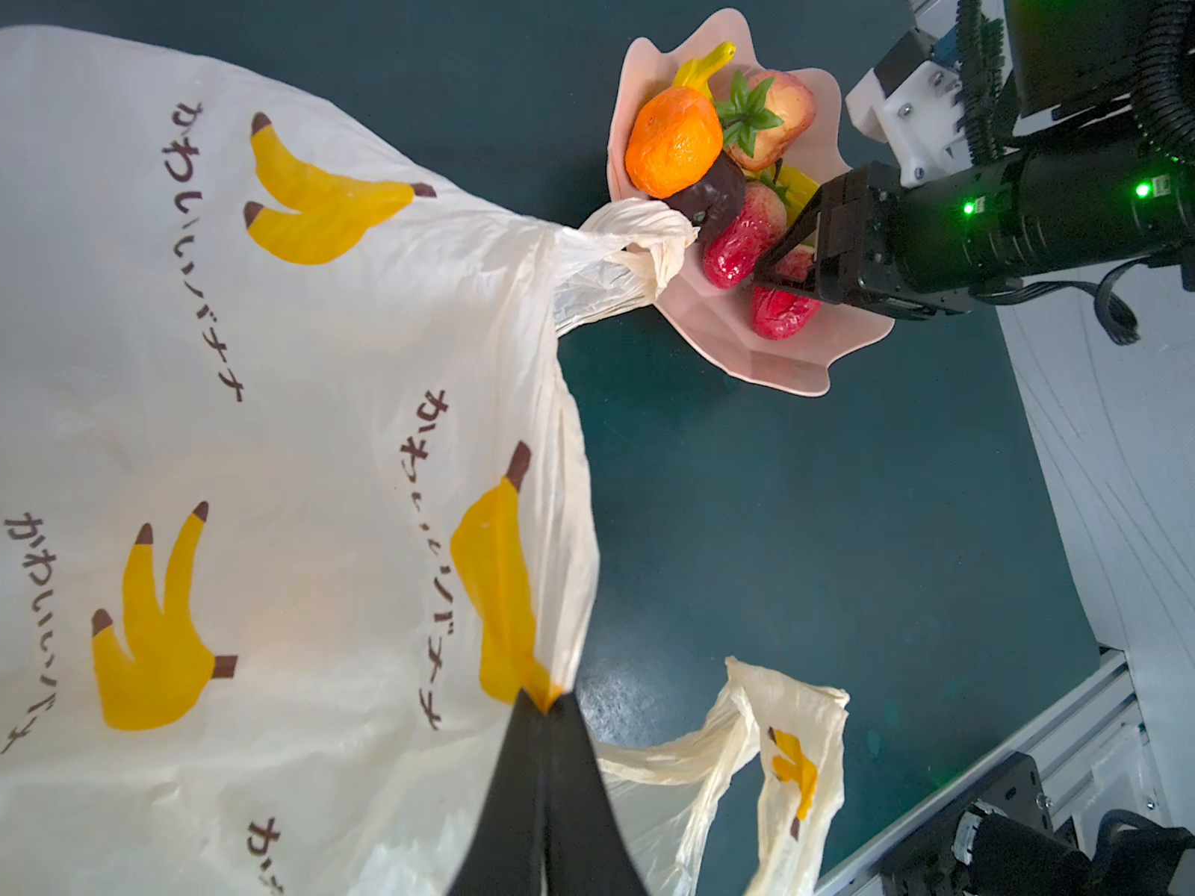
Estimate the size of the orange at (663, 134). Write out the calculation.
Physical span ≈ 6.0 cm
Endpoints: (640, 111), (704, 175)
Span in the image = √((704 - 640)² + (175 - 111)²) = 91 px
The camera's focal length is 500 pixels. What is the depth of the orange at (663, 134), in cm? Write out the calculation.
Depth = focal length · physical span / span in the image = 500 · 6.0 / 91 = 33.0 cm
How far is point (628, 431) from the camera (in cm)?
35.5
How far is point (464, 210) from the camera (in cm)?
12.5
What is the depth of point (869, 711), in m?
0.40
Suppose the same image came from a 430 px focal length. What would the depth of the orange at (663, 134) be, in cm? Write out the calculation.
Depth = focal length · physical span / span in the image = 430 · 6.0 / 91 = 28.4 cm
